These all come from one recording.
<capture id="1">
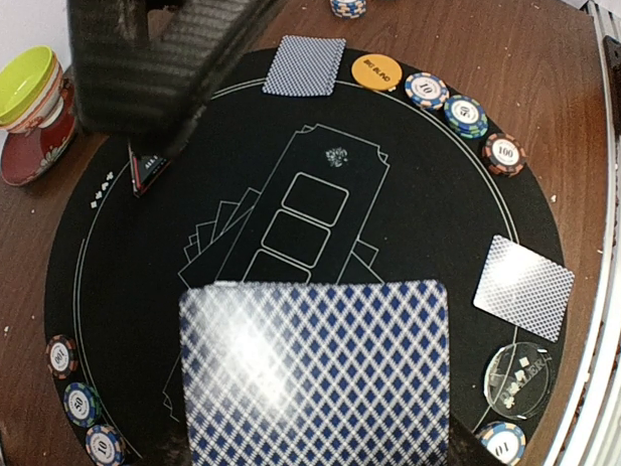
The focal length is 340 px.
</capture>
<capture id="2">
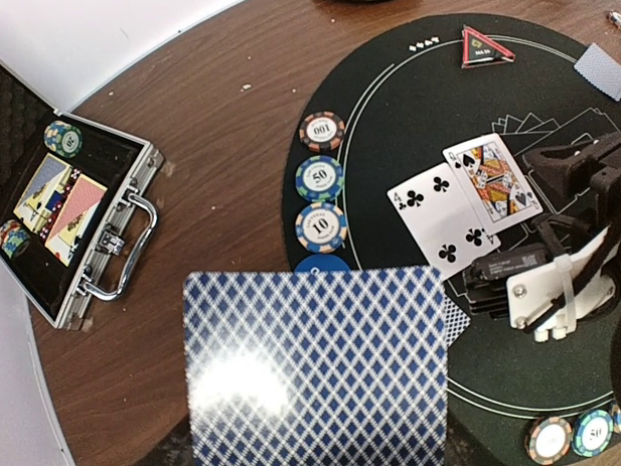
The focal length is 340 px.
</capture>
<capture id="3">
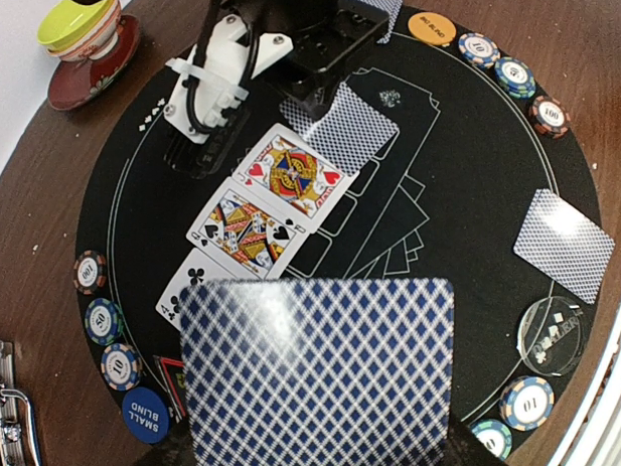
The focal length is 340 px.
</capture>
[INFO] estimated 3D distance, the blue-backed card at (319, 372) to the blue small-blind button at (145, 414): 240 mm.
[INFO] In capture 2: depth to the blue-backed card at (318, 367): 71 mm.
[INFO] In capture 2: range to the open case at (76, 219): 295 mm.
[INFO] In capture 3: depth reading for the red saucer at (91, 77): 342 mm.
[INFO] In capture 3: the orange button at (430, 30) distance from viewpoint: 281 mm.
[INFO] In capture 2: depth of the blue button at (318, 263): 260 mm.
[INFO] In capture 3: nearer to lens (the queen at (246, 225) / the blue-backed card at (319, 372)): The blue-backed card.
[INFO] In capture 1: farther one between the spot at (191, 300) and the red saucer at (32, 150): The red saucer at (32, 150).
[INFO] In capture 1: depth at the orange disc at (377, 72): 298 mm.
